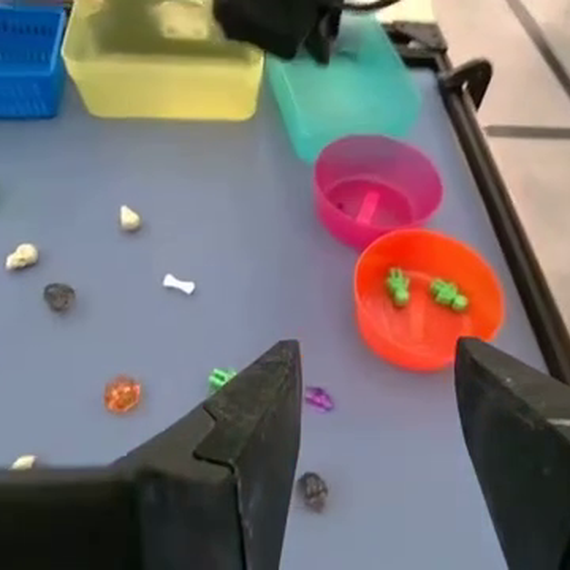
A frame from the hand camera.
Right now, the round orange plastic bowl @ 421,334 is 0.317 m from the gripper tips.
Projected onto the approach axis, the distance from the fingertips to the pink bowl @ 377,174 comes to 0.421 m.
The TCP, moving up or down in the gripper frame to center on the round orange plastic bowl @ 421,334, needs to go 0.132 m down.
